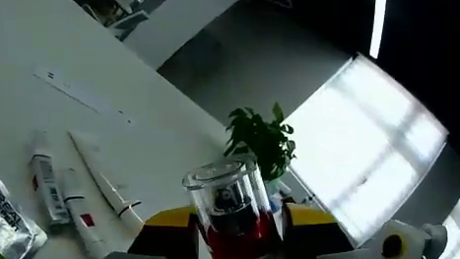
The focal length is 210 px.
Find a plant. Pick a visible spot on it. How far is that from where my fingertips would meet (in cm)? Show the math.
Where the fingertips would meet: pixel (237, 191), depth ~ 12.4 cm
Plant: pixel (255, 136), depth ~ 92.0 cm
Ahead = object depth - fingertip depth = 92.0 - 12.4 = 79.6 cm
Right of the fingertips ~ 6.6 cm
Down from the fingertips ~ 6.1 cm
Total distance = sqrt(ahead**2 + right**2 + down**2) = sqrt(79.6**2 + 6.6**2 + 6.1**2) = 80.1 cm
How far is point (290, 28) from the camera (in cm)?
327.3
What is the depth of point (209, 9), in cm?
284.2
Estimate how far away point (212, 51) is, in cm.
359.9
